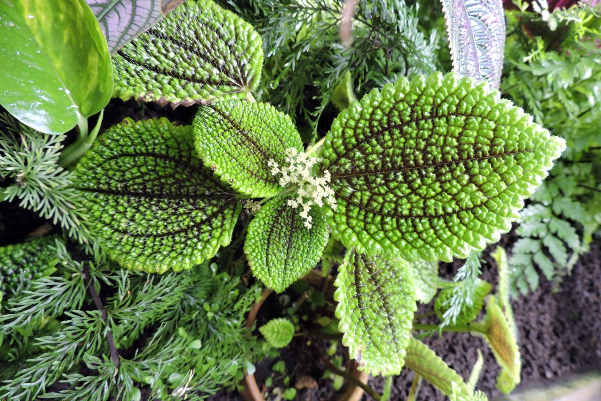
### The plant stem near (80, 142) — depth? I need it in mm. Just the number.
164

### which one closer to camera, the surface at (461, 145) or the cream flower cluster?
surface at (461, 145)

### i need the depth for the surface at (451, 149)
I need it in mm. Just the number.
152

